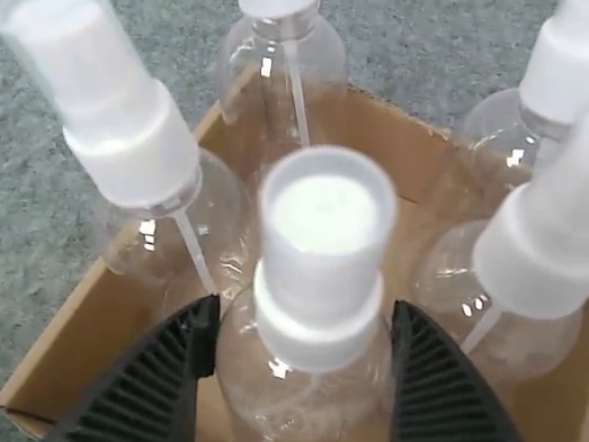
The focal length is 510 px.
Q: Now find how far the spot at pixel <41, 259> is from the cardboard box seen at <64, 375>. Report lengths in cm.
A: 10.7 cm.
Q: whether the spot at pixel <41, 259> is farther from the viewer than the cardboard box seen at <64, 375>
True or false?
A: True.
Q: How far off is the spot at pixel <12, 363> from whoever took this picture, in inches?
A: 9.9 in.
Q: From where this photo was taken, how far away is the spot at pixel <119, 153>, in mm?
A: 131 mm.
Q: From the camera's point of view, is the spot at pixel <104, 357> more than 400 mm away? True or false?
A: False.
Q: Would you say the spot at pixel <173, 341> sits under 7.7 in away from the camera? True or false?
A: True.
